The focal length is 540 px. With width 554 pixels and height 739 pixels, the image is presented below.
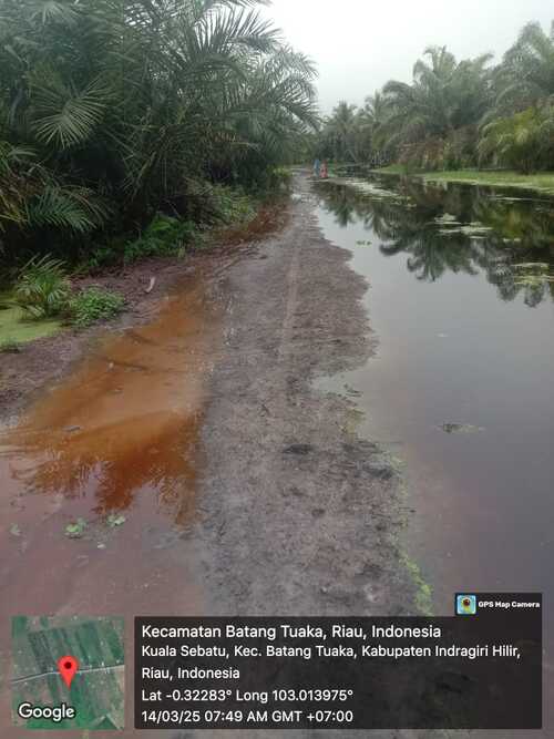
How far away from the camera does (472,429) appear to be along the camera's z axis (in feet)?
12.3

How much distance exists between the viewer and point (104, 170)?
349 inches

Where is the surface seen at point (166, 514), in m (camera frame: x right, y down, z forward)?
(-0.60, 0.79, 2.93)

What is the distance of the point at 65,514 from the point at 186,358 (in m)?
2.41

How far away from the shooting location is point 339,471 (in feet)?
10.6

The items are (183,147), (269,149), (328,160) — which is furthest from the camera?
(328,160)

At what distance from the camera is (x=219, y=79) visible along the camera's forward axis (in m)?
8.62

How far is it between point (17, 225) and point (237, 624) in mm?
7134

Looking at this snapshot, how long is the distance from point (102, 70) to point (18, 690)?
838cm

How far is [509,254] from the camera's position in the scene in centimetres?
968

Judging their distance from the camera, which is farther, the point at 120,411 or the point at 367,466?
the point at 120,411

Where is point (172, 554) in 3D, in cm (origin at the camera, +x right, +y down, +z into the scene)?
(-51, 90, 261)

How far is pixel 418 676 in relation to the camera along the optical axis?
1987 millimetres

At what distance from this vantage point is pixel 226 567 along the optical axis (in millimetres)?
2488

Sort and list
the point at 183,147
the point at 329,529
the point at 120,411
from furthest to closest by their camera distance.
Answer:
the point at 183,147 → the point at 120,411 → the point at 329,529

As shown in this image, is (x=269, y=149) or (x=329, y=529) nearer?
(x=329, y=529)

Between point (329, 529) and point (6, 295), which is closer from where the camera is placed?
point (329, 529)

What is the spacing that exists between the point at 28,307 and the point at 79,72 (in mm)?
4088

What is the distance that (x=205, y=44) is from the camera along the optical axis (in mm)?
8086

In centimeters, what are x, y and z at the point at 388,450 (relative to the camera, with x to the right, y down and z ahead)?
(73, 53, 350)

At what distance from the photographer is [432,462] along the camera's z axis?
11.0 ft

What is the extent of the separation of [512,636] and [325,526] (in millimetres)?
945

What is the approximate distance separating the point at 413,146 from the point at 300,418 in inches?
1532
